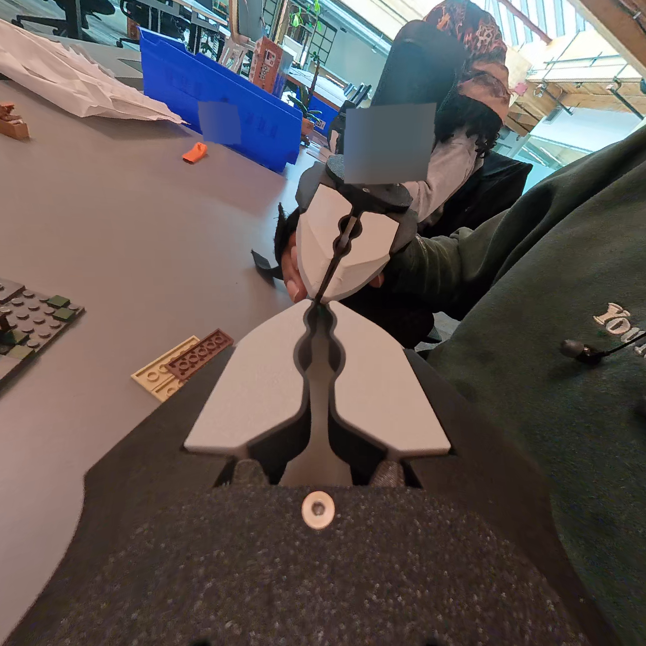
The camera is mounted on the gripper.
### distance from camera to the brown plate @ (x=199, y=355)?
19.1 cm

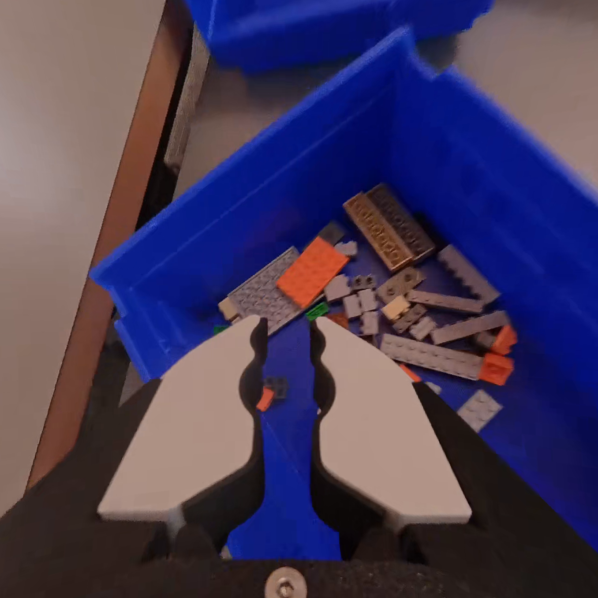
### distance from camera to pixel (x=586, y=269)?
17.6 cm

